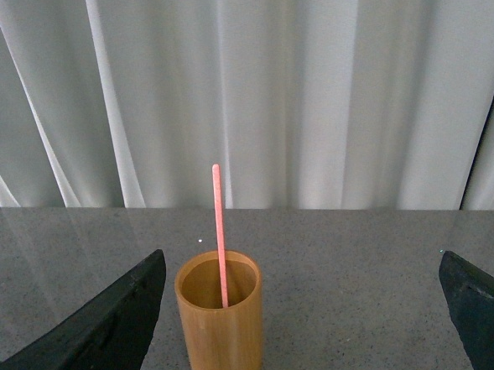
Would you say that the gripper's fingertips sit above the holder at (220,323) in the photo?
yes
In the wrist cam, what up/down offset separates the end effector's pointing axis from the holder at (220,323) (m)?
down by 0.179
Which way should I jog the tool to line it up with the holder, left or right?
left
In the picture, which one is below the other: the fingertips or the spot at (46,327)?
the spot at (46,327)
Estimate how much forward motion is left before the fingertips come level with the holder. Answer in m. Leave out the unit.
0.113
